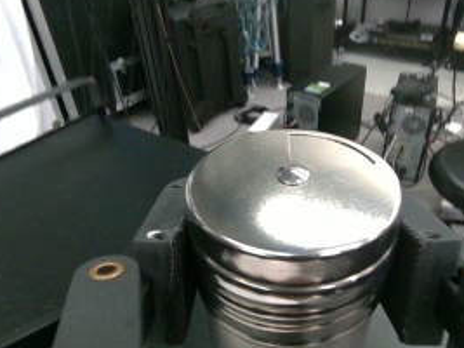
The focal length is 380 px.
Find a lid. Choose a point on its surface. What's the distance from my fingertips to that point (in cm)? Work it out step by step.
Where the fingertips would meet: at (274, 205), depth ≈ 11.2 cm
Lid: at (294, 194), depth ≈ 7.0 cm
Ahead = object depth − fingertip depth = 7.0 − 11.2 = -4.2 cm
Right of the fingertips ≈ 0.0 cm
Down from the fingertips ≈ -0.5 cm
Straight-line distance = √(ahead² + right² + down²) = √((-4.2)² + 0.0² + (-0.5)²) = 4.2 cm
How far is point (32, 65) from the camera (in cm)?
157.5
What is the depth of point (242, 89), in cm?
217.5
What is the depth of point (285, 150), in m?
0.082
